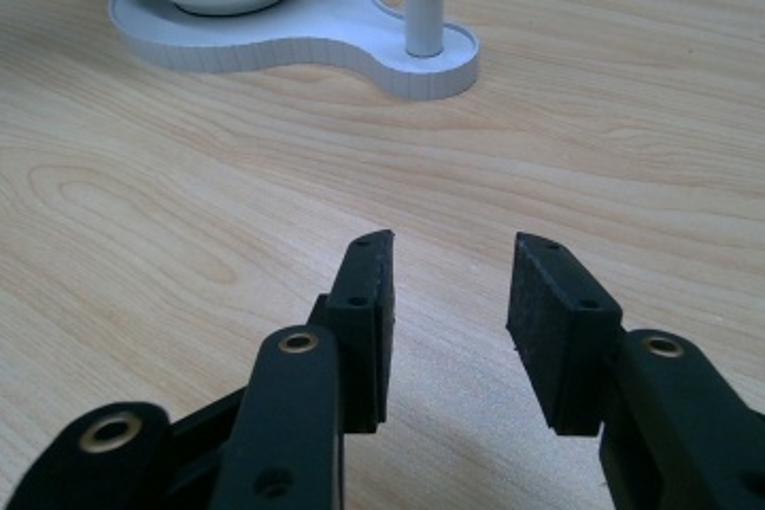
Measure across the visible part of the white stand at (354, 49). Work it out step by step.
True size ≈ 20.2 cm
Edge pixels: (130, 49), (479, 49)
Apparent size = 479 - 130 = 349 px
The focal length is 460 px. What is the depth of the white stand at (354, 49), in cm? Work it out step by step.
Depth = focal length · true size / apparent size = 460 · 20.2 / 349 = 26.6 cm
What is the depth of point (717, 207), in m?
0.186
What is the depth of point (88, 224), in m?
0.184
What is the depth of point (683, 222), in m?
0.181
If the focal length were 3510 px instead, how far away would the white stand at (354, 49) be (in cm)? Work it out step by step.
Depth = focal length · true size / apparent size = 3510 · 20.2 / 349 = 203.2 cm
